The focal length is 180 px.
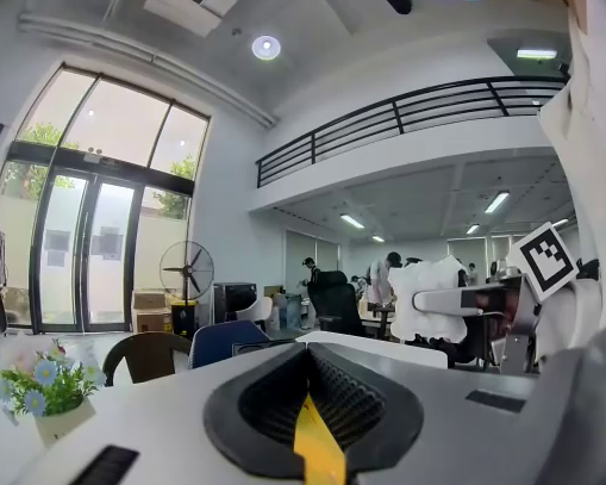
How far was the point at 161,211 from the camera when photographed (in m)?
2.676

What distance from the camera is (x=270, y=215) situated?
429.7cm

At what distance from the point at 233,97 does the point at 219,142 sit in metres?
1.071

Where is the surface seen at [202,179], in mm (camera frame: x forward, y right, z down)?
(3074, -1867, -1201)

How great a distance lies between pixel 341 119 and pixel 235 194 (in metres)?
2.472

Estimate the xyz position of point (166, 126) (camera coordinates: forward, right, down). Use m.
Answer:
(2.709, -2.643, -2.278)

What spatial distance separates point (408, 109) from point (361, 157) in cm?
118.8

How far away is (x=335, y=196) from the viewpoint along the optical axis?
11.041ft

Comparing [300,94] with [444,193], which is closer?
[444,193]

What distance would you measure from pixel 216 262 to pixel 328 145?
2921 millimetres

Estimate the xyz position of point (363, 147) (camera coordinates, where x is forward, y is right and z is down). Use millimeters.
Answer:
(2324, 844, -1355)

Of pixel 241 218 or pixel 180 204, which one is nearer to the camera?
pixel 180 204

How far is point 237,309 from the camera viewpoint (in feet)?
8.489

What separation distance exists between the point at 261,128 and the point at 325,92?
1.868 meters

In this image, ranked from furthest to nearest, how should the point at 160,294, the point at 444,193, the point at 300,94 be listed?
the point at 300,94, the point at 444,193, the point at 160,294

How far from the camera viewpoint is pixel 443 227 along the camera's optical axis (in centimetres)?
447.2

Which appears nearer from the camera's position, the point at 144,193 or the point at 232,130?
the point at 144,193

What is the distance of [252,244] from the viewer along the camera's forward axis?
3.829m

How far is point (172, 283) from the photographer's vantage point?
2.512 meters

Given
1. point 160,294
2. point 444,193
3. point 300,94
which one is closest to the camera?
point 160,294

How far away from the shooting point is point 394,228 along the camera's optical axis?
5.262 metres

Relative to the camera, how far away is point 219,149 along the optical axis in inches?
132.35

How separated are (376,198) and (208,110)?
13.295ft
